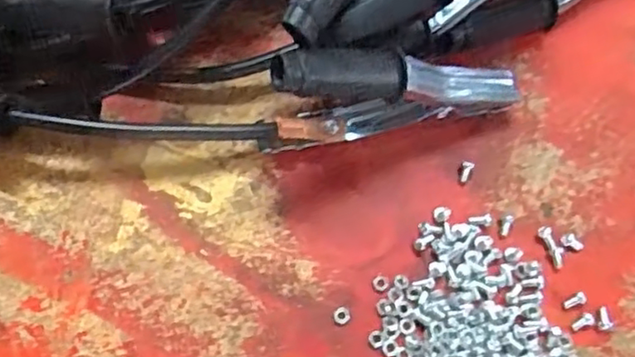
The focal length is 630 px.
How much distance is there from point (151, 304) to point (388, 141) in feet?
0.507

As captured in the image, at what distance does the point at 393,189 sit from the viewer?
0.345 metres

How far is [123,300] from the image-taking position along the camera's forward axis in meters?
0.318

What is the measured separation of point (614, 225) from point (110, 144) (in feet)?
0.899

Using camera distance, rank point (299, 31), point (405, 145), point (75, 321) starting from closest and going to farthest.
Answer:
point (299, 31) < point (75, 321) < point (405, 145)

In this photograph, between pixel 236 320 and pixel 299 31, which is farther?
pixel 236 320

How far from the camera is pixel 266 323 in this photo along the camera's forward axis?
0.321 m

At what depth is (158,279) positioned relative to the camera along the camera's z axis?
1.058 feet

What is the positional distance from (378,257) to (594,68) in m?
0.163

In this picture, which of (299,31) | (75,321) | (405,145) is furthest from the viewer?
(405,145)

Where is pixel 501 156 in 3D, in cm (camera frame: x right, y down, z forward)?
(9.9, -1.1, 35.4)

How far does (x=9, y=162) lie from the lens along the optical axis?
13.15 inches

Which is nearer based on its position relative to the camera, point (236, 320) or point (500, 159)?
point (236, 320)

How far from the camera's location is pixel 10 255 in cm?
32.1

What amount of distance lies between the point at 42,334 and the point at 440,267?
0.209 metres

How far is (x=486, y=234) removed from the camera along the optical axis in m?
0.337

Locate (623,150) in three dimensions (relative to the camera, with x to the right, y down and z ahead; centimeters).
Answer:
(16.5, -1.4, 36.0)

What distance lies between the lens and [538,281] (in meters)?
0.331

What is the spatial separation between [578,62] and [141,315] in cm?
27.7

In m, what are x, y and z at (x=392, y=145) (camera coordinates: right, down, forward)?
(0.040, -0.017, 0.352)

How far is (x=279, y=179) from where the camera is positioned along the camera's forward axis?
34.1cm

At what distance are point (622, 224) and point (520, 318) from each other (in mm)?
77
